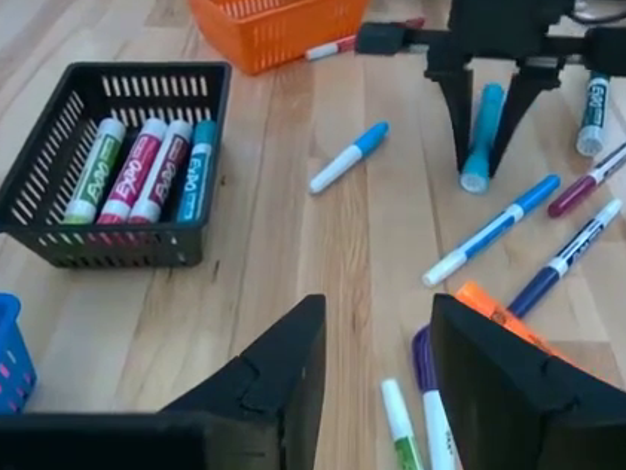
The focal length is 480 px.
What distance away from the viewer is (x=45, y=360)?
258 millimetres

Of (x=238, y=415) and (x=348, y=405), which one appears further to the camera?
(x=348, y=405)

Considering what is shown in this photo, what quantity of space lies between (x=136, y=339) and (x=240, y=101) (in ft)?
0.722

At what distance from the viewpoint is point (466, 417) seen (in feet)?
0.275

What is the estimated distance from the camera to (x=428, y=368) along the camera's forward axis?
9.57 inches

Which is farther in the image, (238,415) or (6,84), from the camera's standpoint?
(6,84)

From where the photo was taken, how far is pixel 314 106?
399 millimetres

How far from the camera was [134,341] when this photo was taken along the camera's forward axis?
26.4 cm

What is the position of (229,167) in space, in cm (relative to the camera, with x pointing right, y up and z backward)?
(-6.0, 4.9, -35.3)

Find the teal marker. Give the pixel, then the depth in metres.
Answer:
(481, 140), 0.340 metres

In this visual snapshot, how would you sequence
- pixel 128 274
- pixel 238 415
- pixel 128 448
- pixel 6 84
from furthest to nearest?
pixel 6 84 > pixel 128 274 > pixel 238 415 > pixel 128 448

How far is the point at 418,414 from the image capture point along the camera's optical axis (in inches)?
9.31

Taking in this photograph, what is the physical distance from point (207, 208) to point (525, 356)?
21.1 cm

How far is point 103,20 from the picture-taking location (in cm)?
49.3

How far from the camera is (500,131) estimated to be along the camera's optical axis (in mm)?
314

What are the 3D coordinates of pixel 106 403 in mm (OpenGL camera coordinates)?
(-102, -84, -243)

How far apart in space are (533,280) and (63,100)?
12.56 inches

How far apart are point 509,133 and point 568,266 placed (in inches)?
3.72
